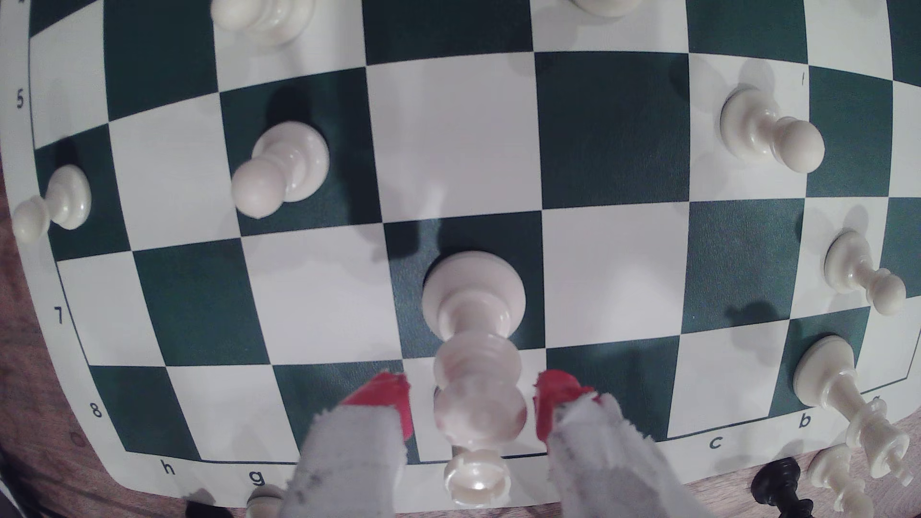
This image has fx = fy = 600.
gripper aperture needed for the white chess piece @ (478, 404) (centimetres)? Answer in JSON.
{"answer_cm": 1.4}
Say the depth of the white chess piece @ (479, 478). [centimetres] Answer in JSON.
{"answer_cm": 12.8}
